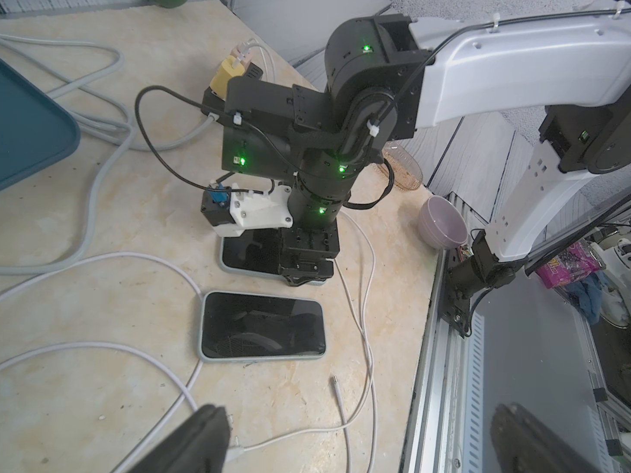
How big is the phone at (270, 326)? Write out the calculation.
Actual size ≈ 14.4 cm
Opposite edges: (201, 325), (324, 327)
Size in the image = √((324 - 201)² + (327 - 325)²) = 123 px
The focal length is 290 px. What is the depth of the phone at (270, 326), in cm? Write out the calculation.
Depth = focal length · actual size / size in the image = 290 · 14.4 / 123 = 34.0 cm
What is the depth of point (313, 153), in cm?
24.2
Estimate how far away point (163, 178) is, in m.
0.36
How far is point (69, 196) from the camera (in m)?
0.30
